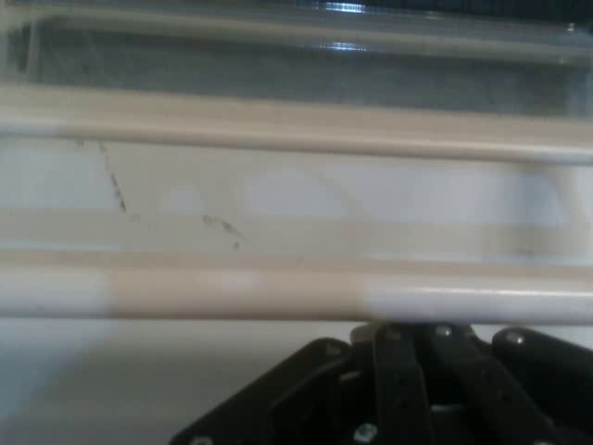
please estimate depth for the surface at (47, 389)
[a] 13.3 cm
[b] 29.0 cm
[b] 29.0 cm
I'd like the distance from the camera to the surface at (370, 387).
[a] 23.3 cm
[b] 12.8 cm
[b] 12.8 cm
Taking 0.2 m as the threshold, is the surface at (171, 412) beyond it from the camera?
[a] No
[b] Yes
[b] Yes
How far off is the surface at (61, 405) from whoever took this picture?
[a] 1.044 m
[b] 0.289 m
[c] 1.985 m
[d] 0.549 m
[b] 0.289 m
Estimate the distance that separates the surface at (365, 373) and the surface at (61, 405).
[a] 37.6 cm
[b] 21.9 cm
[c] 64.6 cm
[b] 21.9 cm
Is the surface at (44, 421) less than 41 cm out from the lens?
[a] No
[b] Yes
[b] Yes
